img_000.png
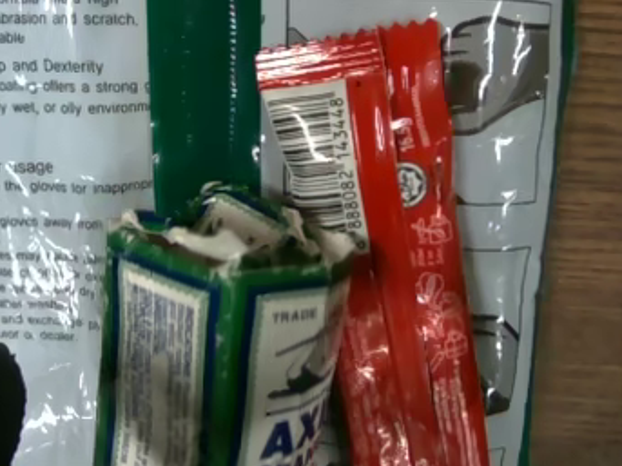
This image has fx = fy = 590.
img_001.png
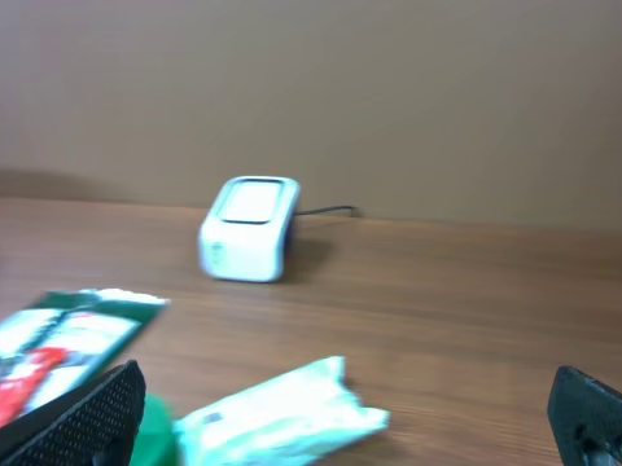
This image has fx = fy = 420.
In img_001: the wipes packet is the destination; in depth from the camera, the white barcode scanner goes closer
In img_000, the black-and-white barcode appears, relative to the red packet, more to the left.
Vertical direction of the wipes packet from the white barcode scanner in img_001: down
